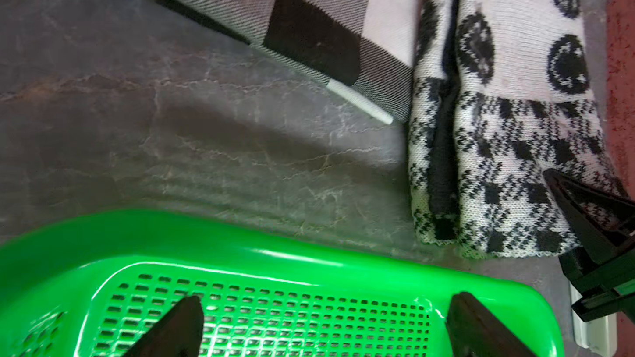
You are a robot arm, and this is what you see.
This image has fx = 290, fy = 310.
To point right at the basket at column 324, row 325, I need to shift 0.1 centimeters left and 14.8 centimeters down.
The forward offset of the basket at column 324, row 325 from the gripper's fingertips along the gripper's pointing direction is 9.0 centimeters.
